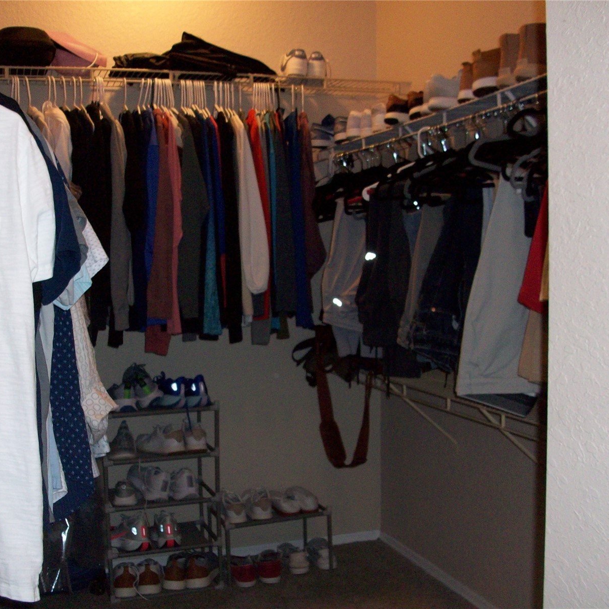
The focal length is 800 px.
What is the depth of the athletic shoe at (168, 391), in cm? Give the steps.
Opposite edges: (163, 371), (163, 407)
Real span across the line of sight ≈ 14.8 cm
Apparent span = 407 - 371 = 36 px
Distance from the camera = focal length × real span / apparent span = 800 × 14.8 / 36 = 328.9 cm
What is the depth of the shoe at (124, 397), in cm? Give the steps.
Opposite edges: (108, 393), (134, 393)
Real span across the line of sight ≈ 10.6 cm
Apparent span = 134 - 108 = 26 px
Distance from the camera = focal length × real span / apparent span = 800 × 10.6 / 26 = 326.2 cm
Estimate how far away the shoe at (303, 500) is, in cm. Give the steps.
Opposite edges: (292, 486), (315, 510)
Real span across the line of sight ≈ 14.9 cm
Apparent span = √((315 - 292)² + (510 - 486)²) = 33 px
Distance from the camera = focal length × real span / apparent span = 800 × 14.9 / 33 = 361.2 cm
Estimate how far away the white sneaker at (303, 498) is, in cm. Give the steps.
Opposite edges: (292, 486), (315, 510)
Real span across the line of sight ≈ 15.0 cm
Apparent span = √((315 - 292)² + (510 - 486)²) = 33 px
Distance from the camera = focal length × real span / apparent span = 800 × 15.0 / 33 = 363.6 cm
